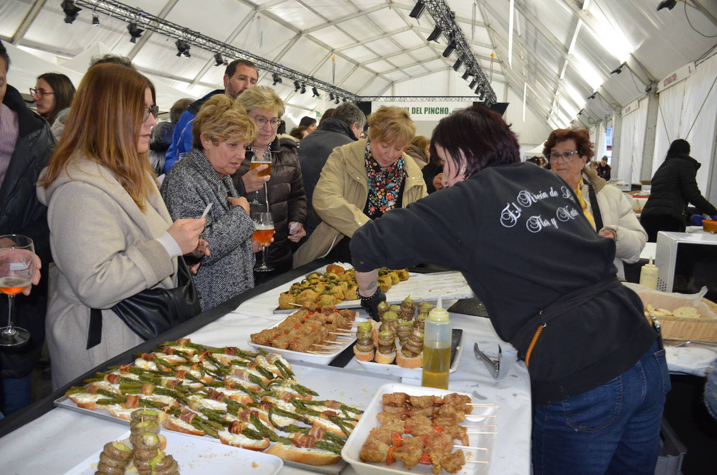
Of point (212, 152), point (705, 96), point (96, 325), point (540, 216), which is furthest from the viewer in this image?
point (705, 96)

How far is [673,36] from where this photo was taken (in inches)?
310

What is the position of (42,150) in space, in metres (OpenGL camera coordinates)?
(-1.55, 0.43, -2.43)

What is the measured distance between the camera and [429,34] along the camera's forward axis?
20500 millimetres

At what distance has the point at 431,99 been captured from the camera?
795 inches

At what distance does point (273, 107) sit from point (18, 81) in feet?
14.6

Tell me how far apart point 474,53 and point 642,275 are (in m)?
20.0

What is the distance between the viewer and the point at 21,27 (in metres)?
10.1

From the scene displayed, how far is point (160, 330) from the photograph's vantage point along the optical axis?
2.03 m

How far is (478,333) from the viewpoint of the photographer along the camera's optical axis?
7.27 ft

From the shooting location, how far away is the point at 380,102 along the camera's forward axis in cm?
2181

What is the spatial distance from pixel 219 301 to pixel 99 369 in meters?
0.97

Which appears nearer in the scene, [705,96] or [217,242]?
[217,242]

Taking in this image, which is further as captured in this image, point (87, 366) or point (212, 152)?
point (212, 152)

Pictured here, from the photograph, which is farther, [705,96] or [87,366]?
[705,96]

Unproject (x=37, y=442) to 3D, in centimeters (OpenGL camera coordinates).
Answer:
(-83, -53, -129)

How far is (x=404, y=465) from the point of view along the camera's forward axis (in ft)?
4.12

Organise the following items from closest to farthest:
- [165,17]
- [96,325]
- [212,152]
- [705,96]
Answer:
[96,325], [212,152], [705,96], [165,17]

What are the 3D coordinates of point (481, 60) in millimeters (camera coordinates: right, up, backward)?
(5670, 8139, -22797)

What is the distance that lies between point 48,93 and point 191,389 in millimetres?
3569

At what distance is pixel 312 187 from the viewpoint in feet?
13.9

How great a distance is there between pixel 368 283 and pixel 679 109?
9.69 meters

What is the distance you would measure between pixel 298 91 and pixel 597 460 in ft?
70.0
